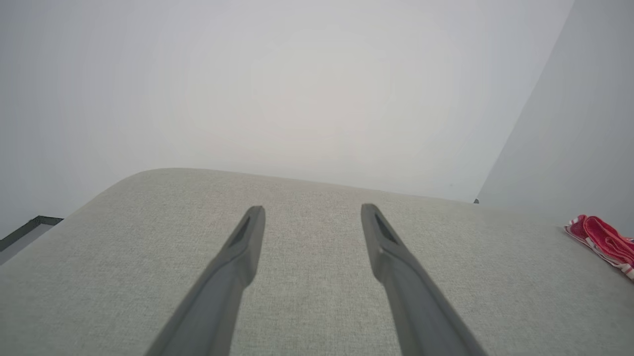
depth at pixel 74,88: 58cm.
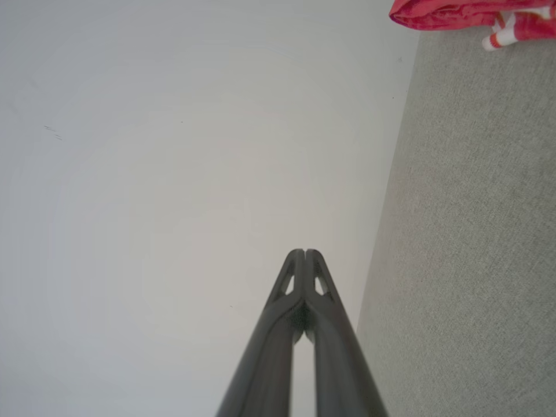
depth at pixel 299,25: 48cm.
